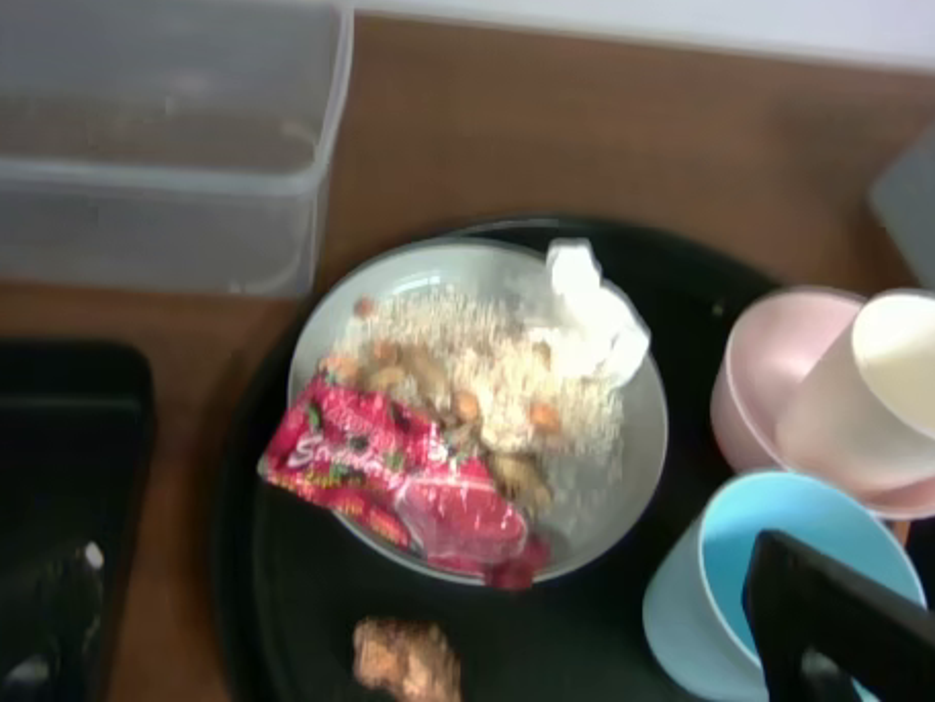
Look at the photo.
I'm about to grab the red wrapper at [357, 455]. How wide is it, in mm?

~49 millimeters

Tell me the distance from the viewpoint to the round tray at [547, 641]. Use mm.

~284 millimeters

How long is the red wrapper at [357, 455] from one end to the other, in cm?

~12.6 centimeters

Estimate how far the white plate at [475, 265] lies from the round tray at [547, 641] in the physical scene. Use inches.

~7.8 inches

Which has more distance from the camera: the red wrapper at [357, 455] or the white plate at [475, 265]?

the white plate

